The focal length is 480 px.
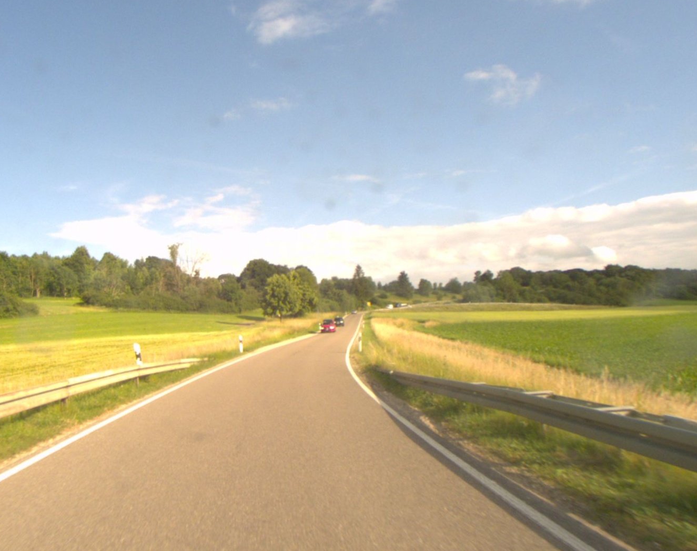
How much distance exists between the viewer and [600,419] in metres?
9.37

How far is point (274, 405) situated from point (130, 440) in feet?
13.2

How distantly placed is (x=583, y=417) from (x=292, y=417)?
4.96 meters

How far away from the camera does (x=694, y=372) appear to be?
32420 millimetres

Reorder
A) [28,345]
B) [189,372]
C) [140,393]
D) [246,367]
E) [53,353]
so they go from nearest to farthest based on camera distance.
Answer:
[140,393]
[189,372]
[246,367]
[53,353]
[28,345]

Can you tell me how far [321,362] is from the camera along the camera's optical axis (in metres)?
21.8

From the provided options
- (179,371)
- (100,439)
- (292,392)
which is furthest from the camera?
(179,371)

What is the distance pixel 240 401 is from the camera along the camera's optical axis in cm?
1056

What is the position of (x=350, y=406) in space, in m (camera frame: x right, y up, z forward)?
(-0.05, -2.80, 10.38)

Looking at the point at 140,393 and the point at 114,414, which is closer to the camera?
the point at 114,414

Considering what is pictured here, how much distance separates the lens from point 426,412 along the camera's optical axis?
945cm

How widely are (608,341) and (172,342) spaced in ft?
144

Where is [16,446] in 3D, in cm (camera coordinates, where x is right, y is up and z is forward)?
(-448, -226, 539)

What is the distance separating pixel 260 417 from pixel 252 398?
8.12ft

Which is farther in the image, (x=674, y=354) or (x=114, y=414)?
(x=674, y=354)

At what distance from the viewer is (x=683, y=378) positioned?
1182 inches

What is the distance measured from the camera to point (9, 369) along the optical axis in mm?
30504

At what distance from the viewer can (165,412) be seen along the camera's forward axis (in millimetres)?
8937

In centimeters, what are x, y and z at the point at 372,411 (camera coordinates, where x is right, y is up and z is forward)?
(39, -276, 996)

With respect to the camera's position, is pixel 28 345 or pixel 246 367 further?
pixel 28 345

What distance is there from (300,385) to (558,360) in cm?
2702

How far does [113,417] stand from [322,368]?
1151cm

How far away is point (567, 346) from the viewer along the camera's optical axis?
49.6 metres
